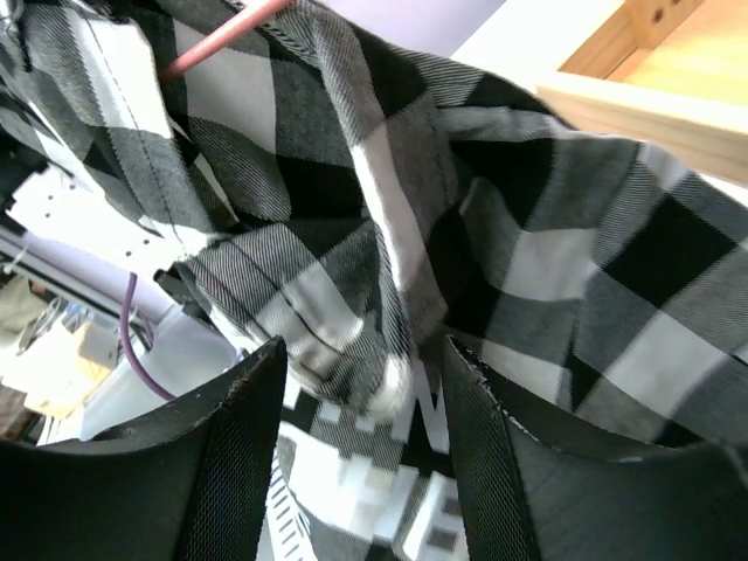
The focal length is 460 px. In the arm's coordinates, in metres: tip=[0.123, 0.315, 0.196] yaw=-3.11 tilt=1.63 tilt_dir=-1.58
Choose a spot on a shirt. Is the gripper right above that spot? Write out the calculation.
Shirt: at (352, 339)
Where the gripper would land: (555, 499)
Offset right in the image ≈ -0.007 m
Offset up in the image ≈ 0.007 m
Image right, in the arm's axes = (cos(yaw), sin(yaw)) = (cos(-3.11), sin(-3.11)) = (-1.000, -0.032)
Image up, in the arm's axes = (-sin(yaw), cos(yaw)) = (0.032, -1.000)
Move = offset right · image right + offset up · image up = -0.007 · (-1.000, -0.032) + 0.007 · (0.032, -1.000) = (0.007, -0.007) m
Goal = tip + move = (0.123, 0.315) + (0.007, -0.007) = (0.130, 0.308) m
Distance to move = √(0.007² + (-0.007)²) = 0.010 m
Lined up (within 0.02 m)? 0.010 < 0.02, so yes
